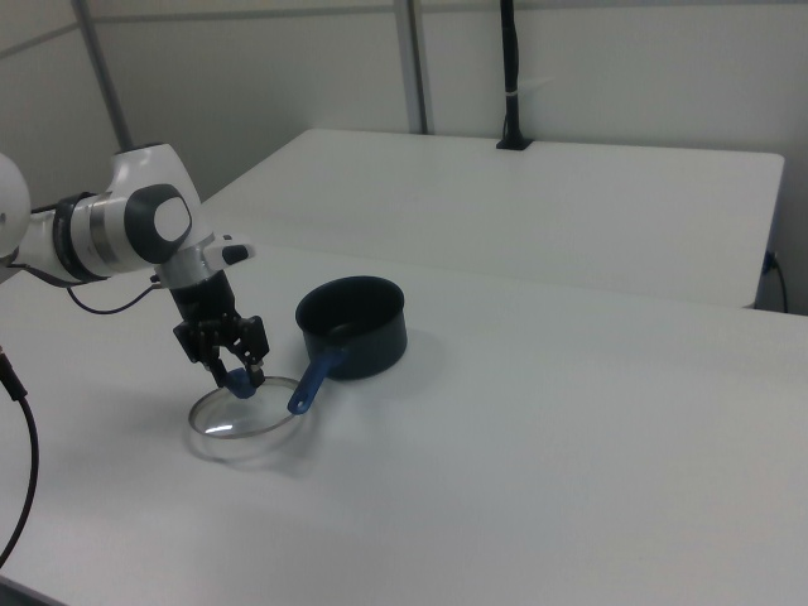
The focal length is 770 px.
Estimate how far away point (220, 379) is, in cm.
110.4
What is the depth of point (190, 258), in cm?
97.5
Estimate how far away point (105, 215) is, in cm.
86.4
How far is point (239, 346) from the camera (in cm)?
104.9
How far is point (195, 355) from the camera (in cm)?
109.1
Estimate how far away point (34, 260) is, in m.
0.865
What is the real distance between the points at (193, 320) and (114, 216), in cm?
20.2
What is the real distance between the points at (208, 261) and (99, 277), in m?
0.136
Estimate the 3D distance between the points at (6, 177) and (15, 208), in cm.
2.8
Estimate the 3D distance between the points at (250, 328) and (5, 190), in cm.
40.3
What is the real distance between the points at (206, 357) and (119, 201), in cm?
29.3
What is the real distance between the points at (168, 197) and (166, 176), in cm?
4.7
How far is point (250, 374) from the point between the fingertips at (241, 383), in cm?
4.3
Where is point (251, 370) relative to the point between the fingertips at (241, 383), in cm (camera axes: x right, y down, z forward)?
2.1, -2.1, -3.4
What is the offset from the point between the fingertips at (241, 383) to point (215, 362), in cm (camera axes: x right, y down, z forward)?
-3.8, -2.9, -0.1
